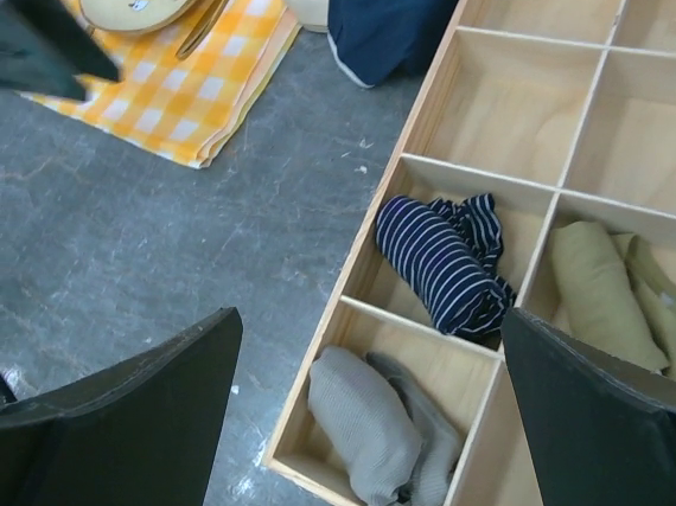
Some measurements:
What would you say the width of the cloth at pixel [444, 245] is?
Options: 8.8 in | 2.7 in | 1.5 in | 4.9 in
2.7 in
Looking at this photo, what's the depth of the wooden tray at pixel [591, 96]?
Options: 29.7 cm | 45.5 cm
29.7 cm
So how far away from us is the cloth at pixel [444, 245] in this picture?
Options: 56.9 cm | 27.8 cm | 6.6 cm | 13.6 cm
27.8 cm
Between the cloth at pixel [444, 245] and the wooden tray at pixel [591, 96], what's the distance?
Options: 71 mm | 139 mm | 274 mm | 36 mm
139 mm
